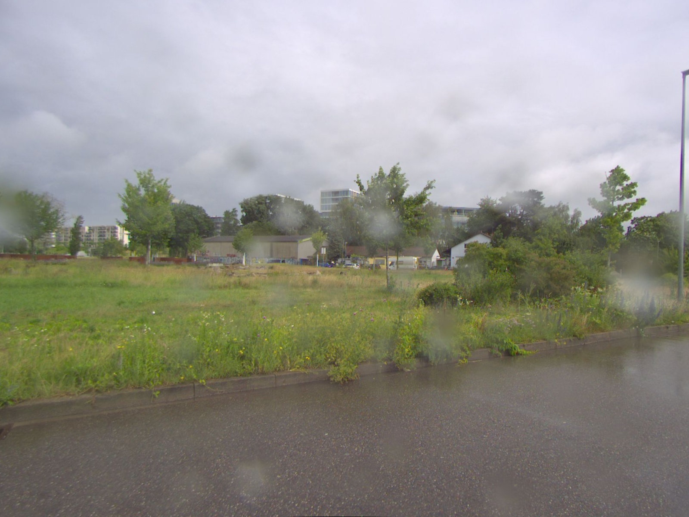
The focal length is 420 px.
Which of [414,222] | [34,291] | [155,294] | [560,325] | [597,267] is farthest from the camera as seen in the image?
[414,222]

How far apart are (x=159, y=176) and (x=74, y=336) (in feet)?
84.4

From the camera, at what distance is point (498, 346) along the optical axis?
771 centimetres

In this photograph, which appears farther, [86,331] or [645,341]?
[645,341]

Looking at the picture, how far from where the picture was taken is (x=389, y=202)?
18027 millimetres

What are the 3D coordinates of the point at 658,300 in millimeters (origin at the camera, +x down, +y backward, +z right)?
(1161, -12128, 8909)

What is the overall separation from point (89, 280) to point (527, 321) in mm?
15882

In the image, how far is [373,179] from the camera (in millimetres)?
18011

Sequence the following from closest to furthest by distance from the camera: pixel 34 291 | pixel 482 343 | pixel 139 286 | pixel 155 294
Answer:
pixel 482 343
pixel 155 294
pixel 34 291
pixel 139 286

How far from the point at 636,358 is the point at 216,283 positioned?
1515cm

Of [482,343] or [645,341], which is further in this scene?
[645,341]

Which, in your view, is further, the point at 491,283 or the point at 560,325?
the point at 491,283

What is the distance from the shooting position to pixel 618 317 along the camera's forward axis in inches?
406

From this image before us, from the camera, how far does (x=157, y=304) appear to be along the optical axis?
1142 cm

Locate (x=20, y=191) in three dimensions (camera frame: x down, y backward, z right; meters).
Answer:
(-6.74, -43.92, -33.80)

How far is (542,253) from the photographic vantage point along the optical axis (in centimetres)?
1557

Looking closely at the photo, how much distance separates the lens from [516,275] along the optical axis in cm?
1620

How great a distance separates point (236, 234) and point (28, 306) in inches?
2447

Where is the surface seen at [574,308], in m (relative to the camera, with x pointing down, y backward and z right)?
(1.12, -9.92, 5.35)

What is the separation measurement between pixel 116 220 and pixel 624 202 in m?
29.9

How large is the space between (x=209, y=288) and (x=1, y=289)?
6.43 meters

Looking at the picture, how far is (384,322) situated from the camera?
702 centimetres

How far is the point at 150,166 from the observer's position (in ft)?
95.4
